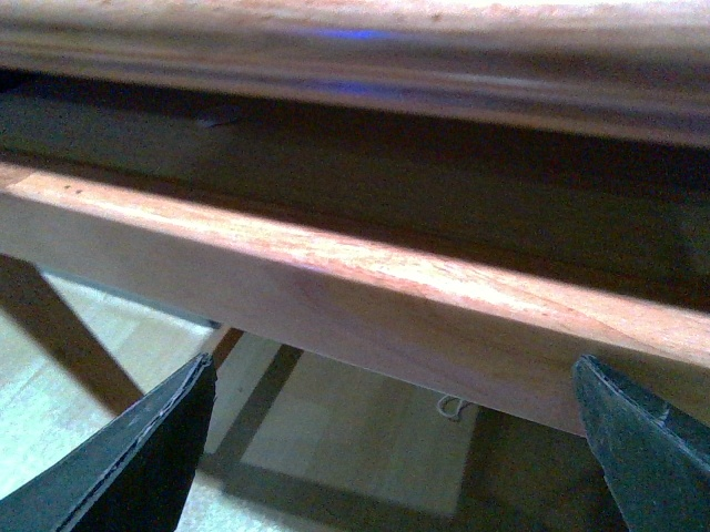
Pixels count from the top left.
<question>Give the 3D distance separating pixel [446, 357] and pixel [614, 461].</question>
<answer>4.4 cm</answer>
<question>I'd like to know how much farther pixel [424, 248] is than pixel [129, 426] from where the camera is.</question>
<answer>4.4 cm</answer>
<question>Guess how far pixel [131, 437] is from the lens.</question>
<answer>7.1 cm</answer>
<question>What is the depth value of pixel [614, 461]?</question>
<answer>8.7 cm</answer>
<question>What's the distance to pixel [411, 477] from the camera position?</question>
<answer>77.0 cm</answer>
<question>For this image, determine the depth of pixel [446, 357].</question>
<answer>11.9 cm</answer>
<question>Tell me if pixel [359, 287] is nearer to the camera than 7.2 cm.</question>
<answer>no</answer>
